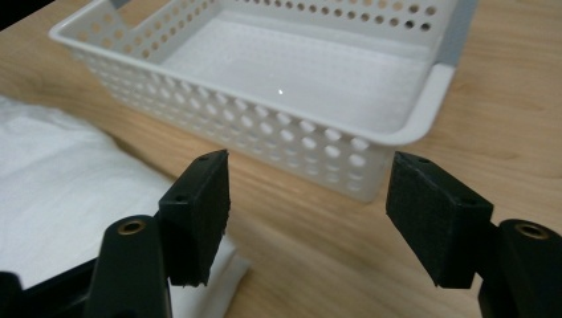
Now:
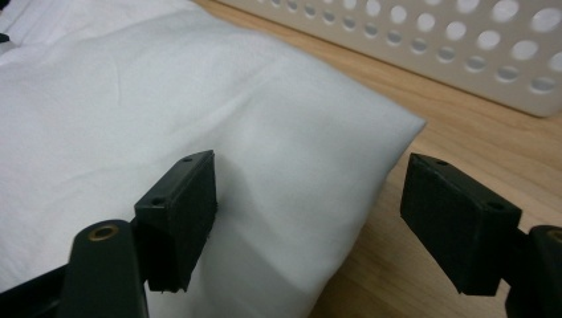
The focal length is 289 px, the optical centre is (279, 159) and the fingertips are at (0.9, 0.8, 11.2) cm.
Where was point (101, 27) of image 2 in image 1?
[1, 167]
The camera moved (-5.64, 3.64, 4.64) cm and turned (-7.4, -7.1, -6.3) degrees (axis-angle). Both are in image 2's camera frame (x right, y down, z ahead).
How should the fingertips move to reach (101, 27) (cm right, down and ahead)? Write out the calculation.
Same point in image 1: (1, 167)
Lens distortion: small
With the camera's turn undone = (1, 167) rotated by (7.4, 7.1, 6.3) degrees = (63, 105)
Parallax in y = 105 - 27 = 78 px
Pixels from centre = 105 - 159 = -54 px
Depth = (focal length * move down - pixels from centre * move ahead) / parallax = (289 * 3.64 - (-54) * 4.64) / 78 = (1051.96 - (-250.56)) / 78 = 1302.52 / 78 = 16.7 cm
Right of the camera ~ -10.4 cm
Down from the camera ~ -7.8 cm
Offset = (right, down, depth) - fingertips = (-10.4, -7.8, 16.7) - (0.9, 0.8, 11.2) = (-11.3, -8.6, 5.5) cm
Is that point where the fingertips would close? no
